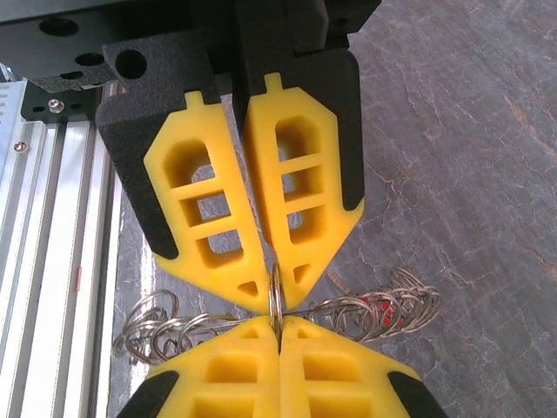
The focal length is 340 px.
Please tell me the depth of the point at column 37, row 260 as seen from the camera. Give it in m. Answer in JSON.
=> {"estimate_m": 0.277}
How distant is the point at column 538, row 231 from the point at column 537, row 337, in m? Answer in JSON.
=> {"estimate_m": 0.091}
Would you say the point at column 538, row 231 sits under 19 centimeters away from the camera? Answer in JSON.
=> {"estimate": false}
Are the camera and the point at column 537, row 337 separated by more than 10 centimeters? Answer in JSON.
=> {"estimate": true}
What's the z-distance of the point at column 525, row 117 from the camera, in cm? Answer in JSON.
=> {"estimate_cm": 34.2}
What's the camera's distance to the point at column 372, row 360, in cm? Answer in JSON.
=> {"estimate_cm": 6.7}
